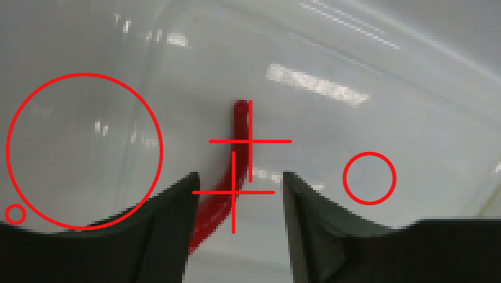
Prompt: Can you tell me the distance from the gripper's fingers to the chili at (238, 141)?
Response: Approximately 3.7 centimeters.

